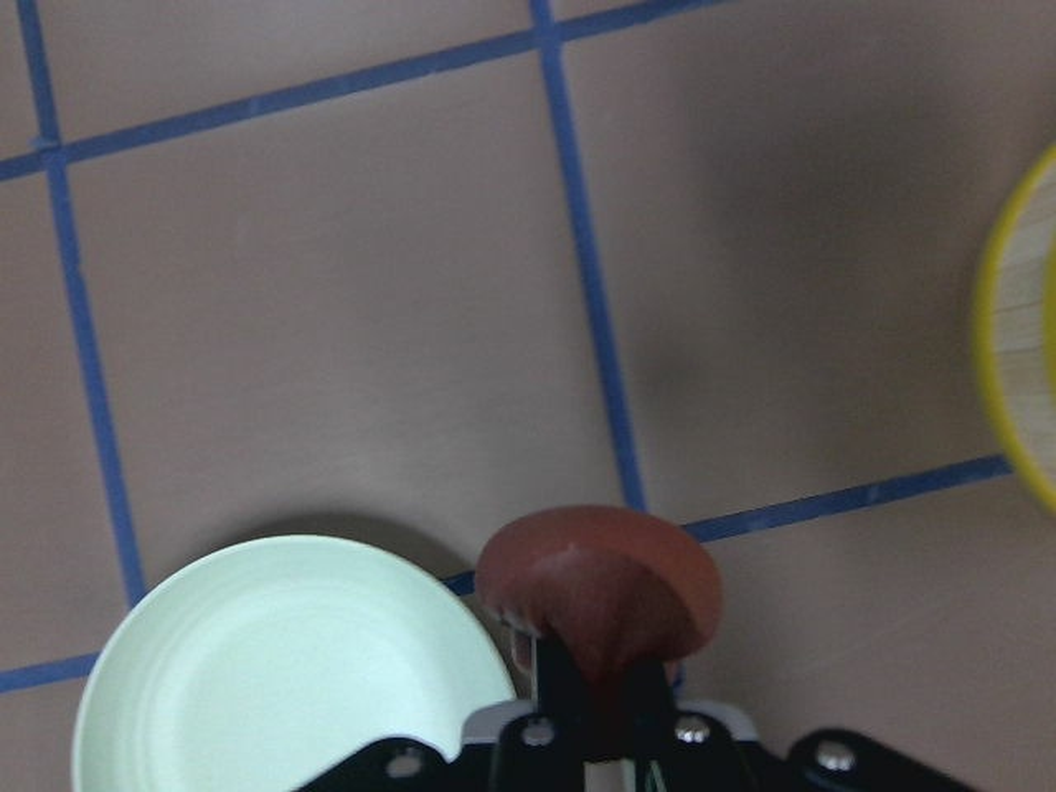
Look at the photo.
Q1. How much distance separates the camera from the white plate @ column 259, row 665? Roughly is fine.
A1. 375 millimetres.

